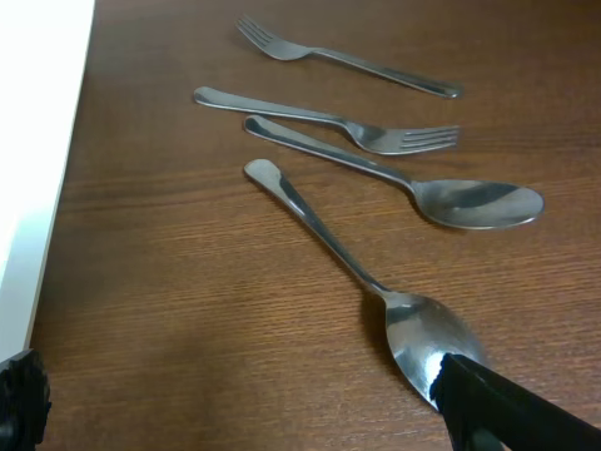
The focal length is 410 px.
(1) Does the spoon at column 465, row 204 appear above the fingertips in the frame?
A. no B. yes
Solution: B. yes
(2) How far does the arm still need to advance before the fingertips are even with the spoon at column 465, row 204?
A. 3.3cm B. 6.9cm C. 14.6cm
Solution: C. 14.6cm
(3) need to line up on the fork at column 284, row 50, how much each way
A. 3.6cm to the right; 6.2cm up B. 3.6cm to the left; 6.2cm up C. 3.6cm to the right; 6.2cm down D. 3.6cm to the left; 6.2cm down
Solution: A. 3.6cm to the right; 6.2cm up
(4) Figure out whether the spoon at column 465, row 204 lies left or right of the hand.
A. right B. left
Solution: A. right
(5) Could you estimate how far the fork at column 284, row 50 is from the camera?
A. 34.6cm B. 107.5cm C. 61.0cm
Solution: A. 34.6cm
